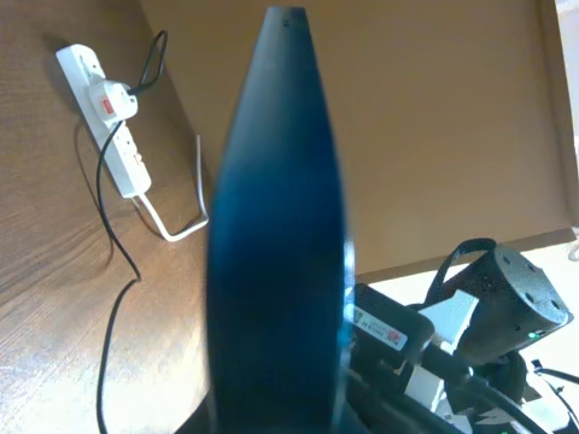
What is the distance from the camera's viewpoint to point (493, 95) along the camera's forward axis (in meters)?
0.814

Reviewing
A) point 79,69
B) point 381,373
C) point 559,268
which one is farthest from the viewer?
point 559,268

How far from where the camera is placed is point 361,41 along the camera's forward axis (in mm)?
811

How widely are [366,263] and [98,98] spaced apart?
0.680m

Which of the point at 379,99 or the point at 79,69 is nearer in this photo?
the point at 79,69

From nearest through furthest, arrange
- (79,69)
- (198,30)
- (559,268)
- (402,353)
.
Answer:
(402,353) → (79,69) → (198,30) → (559,268)

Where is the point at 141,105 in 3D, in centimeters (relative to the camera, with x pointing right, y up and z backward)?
(-26.1, 19.7, -68.7)

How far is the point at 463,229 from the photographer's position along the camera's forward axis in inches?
35.41

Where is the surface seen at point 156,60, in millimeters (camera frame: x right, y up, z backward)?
(-281, 329, -817)

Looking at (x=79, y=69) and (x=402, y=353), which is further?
(x=79, y=69)

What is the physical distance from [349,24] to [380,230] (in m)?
0.453

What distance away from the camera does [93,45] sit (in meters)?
0.588

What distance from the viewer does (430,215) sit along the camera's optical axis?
898 millimetres

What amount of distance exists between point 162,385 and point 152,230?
8.74 inches

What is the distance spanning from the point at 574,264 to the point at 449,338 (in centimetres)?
309.4

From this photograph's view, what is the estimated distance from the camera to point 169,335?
0.553 m

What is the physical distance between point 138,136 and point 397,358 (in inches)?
23.08

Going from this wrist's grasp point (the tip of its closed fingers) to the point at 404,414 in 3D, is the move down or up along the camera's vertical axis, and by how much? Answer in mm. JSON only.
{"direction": "down", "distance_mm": 71}

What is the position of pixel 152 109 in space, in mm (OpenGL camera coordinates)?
(-256, 202, -728)

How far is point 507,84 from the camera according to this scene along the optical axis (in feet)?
2.643

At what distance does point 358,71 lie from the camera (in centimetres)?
82.7

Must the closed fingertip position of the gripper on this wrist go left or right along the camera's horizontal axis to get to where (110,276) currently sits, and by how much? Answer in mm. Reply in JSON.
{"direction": "left", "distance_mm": 212}

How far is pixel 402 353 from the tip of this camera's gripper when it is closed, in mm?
97

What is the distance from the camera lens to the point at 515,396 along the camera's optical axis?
0.925 ft

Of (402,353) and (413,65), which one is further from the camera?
(413,65)

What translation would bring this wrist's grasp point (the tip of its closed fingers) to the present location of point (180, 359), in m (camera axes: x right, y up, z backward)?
(-0.156, -0.173, -0.467)

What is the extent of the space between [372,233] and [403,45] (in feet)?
1.350
